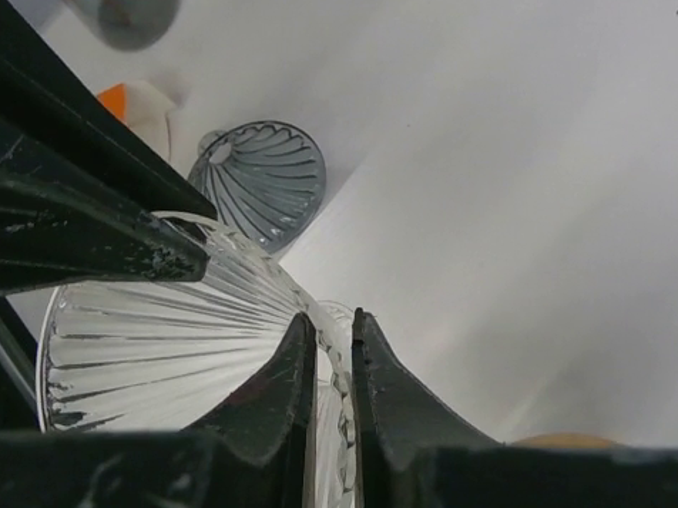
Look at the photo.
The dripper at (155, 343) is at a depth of 6.6 inches.
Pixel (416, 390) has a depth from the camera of 3.6 inches.
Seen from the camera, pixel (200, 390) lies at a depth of 7.0 inches.
